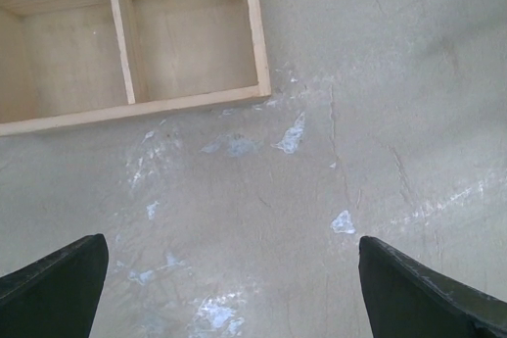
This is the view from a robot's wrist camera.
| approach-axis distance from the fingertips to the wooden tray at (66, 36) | 0.172 metres |
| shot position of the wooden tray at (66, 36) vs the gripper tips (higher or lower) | higher |
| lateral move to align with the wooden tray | left 0.116 metres |
